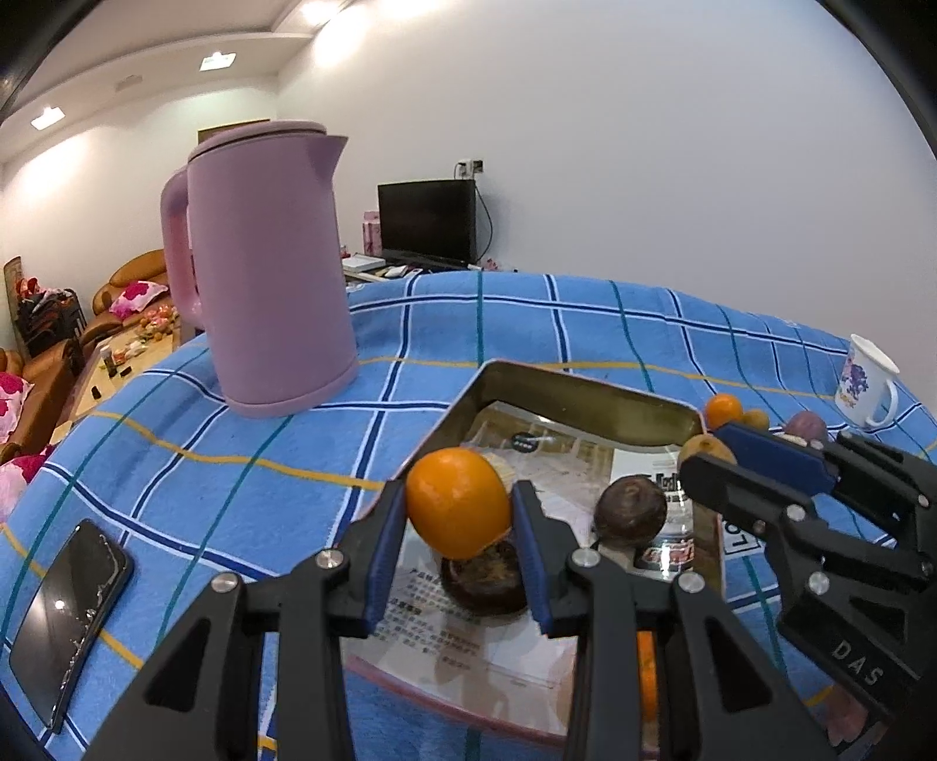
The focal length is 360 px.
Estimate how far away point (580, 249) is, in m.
1.408
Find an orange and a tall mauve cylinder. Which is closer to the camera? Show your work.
Orange: pixel (457, 497), depth ≈ 11.0 cm
Tall mauve cylinder: pixel (258, 276), depth ≈ 21.5 cm
Compare the depths: 11.0 < 21.5
Closer to the camera: orange
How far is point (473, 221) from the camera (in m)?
1.604
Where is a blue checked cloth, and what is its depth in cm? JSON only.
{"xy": [203, 490], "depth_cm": 18.9}
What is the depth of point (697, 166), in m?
0.889
